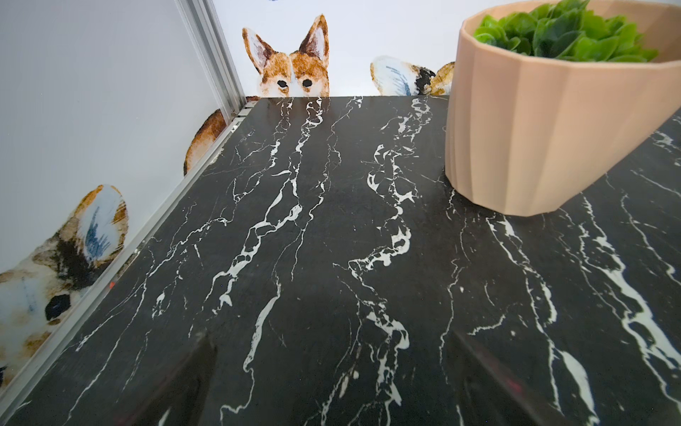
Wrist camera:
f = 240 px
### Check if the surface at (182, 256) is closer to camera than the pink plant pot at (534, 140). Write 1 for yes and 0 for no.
0

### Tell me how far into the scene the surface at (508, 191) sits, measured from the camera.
187mm

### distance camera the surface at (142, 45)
298mm

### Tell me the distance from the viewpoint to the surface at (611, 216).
198mm

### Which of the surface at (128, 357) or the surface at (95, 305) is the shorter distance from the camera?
The surface at (128, 357)

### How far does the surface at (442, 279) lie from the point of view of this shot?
180mm

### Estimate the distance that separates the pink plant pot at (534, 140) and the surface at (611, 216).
125mm

